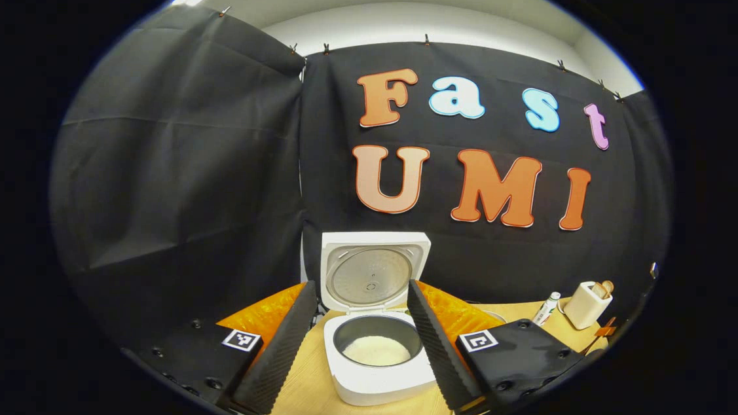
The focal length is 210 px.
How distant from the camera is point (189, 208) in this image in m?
0.453

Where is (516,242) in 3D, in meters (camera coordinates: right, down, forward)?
(0.610, 0.170, 0.696)

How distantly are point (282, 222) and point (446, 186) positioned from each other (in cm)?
71.8

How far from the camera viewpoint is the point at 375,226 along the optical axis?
915mm

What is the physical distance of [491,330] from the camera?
0.222ft

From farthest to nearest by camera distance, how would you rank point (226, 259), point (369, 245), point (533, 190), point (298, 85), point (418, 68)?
point (298, 85)
point (418, 68)
point (533, 190)
point (226, 259)
point (369, 245)

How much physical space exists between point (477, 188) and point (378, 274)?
1.773 feet

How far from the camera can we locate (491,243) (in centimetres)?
73.5

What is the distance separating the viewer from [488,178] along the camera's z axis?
0.700 meters

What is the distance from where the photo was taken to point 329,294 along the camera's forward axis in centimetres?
43.4

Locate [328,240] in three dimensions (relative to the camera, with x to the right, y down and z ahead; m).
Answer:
(-0.077, 0.072, 0.389)

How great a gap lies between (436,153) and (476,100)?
32.4cm

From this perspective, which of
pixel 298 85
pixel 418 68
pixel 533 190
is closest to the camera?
pixel 533 190

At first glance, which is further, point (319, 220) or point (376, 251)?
point (319, 220)

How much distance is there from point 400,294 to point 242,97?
3.000ft

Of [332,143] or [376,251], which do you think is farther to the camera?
[332,143]

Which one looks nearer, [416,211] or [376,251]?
[376,251]

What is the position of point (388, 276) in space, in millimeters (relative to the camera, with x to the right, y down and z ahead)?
(45, 179, 452)

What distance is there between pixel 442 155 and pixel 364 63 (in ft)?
2.085

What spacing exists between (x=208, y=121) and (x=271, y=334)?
0.729 m

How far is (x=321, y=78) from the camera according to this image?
870 millimetres

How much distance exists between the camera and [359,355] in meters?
0.407

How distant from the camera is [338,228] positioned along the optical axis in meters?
0.985
